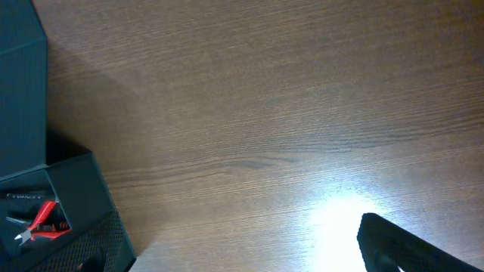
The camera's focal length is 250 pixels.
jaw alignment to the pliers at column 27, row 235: left by 30.8 cm, down by 20.7 cm
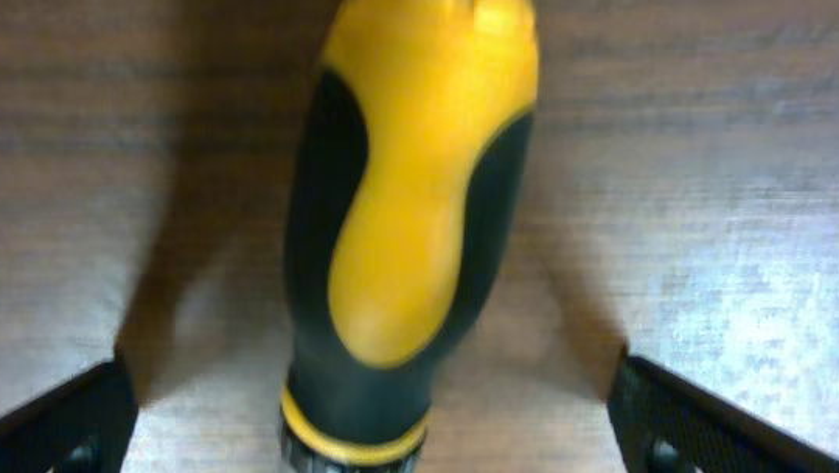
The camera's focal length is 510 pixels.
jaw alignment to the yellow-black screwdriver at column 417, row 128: right by 0.5 cm, up by 5.7 cm
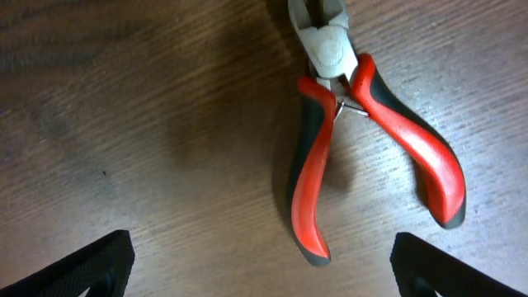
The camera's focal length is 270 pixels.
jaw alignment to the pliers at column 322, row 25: right by 1.9 cm, up by 7.1 cm
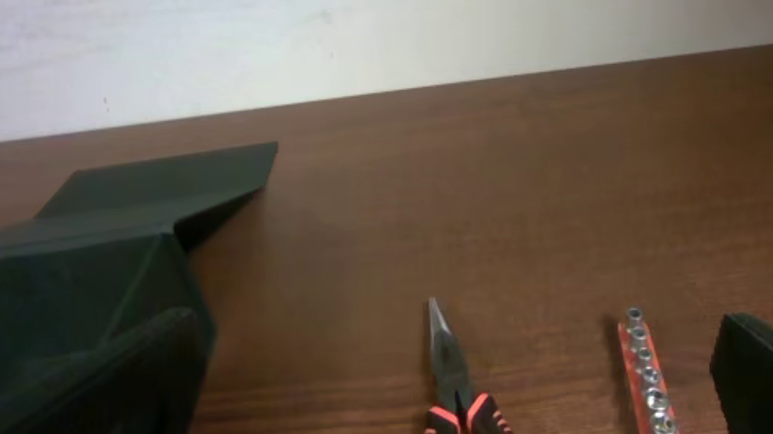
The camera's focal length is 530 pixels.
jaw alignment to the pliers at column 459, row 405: right by 0.0 cm, down by 16.1 cm
